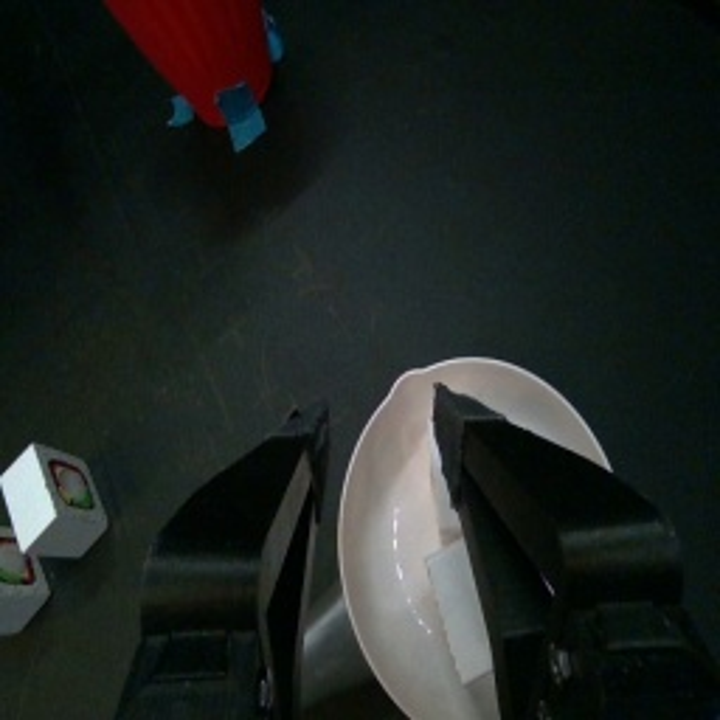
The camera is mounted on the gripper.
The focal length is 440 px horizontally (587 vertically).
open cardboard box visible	No.
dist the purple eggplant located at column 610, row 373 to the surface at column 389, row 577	Can't see any purple eggplant.
